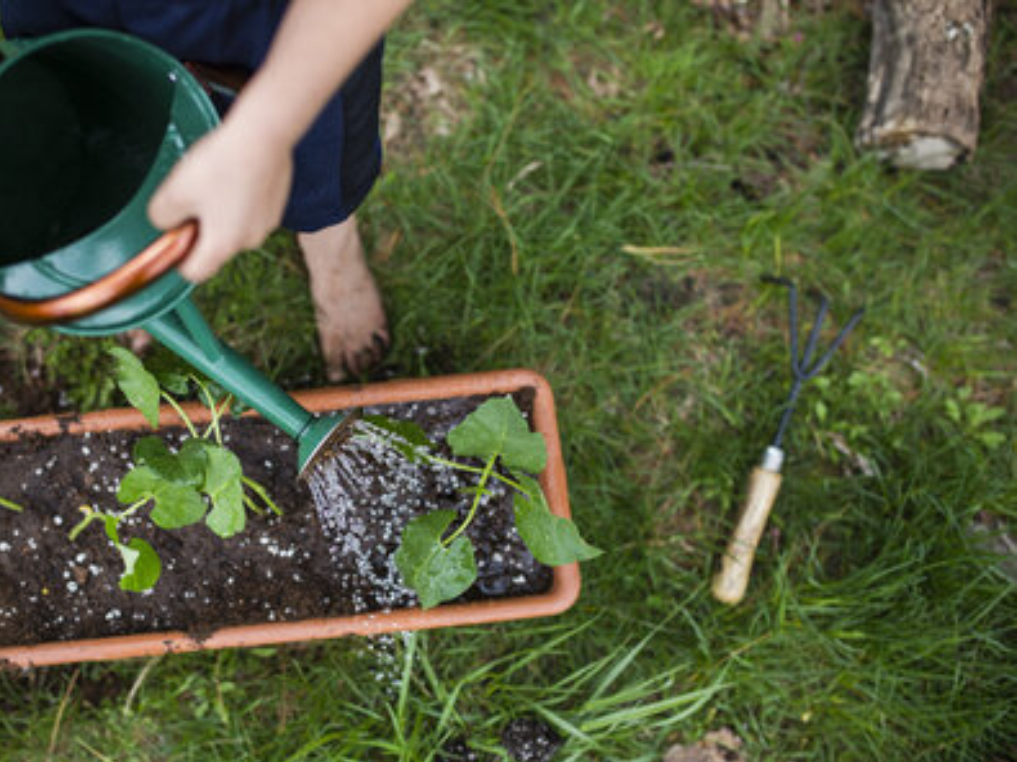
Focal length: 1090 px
Estimate how far the green watering can at (52, 191) lies from the small plant sprout at (173, 474) in the physical scene. Report lengths in inches.
8.5 inches.
Estimate how far the garden rake tool at (773, 451) lies from point (997, 552) in the physical scene. Report lengths in inches.
10.0 inches.
Estimate how far point (662, 155) lies from point (907, 356) in the physical scene. Report lengths in inches.
12.4 inches.
Is the garden rake tool at (773, 451) or the green watering can at (52, 191) the nearer one?
The green watering can.
How far from the camera would you say the small plant sprout at (173, 474) is (inches)?
30.8 inches.
How far does the camera sit from point (997, 552) (inches)?
41.5 inches.
how far away is point (14, 724) from the camera in this shot
Report lengths in inches.
40.3 inches.
Judge whether point (907, 356) lies more than 20 inches away from the camera. (yes/no)
Yes.
